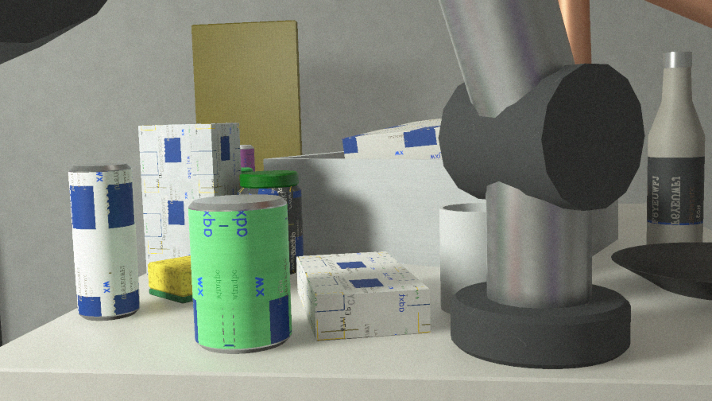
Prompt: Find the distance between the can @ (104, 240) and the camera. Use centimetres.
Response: Looking through the camera, the can @ (104, 240) is about 64.7 centimeters away.

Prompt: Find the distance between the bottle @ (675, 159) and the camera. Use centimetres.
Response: Looking through the camera, the bottle @ (675, 159) is about 83.7 centimeters away.

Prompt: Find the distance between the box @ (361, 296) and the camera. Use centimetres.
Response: Looking through the camera, the box @ (361, 296) is about 58.0 centimeters away.

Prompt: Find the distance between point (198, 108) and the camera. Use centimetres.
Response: Looking through the camera, point (198, 108) is about 255.0 centimeters away.

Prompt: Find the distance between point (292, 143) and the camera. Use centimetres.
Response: Looking through the camera, point (292, 143) is about 252.0 centimeters away.

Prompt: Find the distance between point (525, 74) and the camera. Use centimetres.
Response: Looking through the camera, point (525, 74) is about 49.4 centimeters away.

